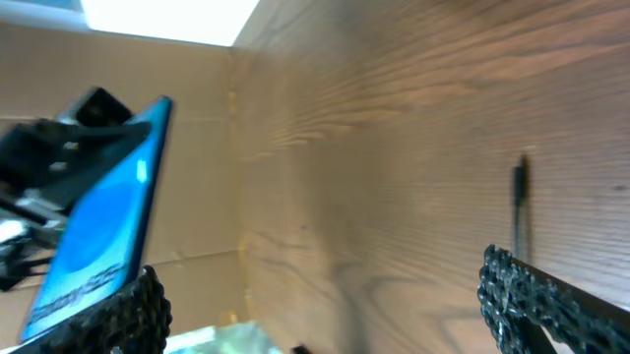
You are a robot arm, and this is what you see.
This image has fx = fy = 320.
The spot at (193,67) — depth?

35.0 inches or so.

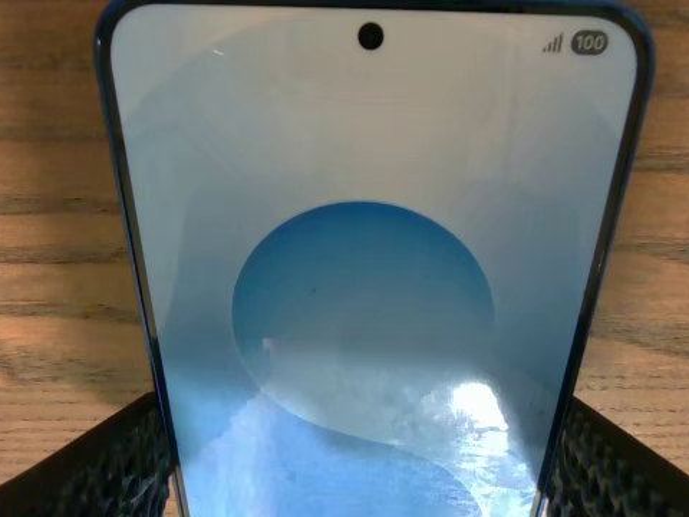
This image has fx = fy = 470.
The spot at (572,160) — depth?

2.5 inches or so.

